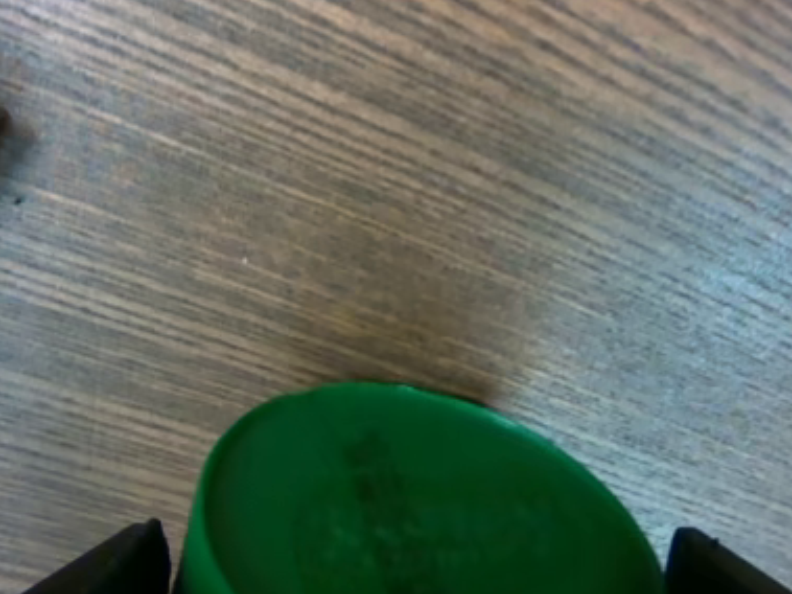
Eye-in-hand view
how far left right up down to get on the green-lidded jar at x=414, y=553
right 0 mm, up 5 mm
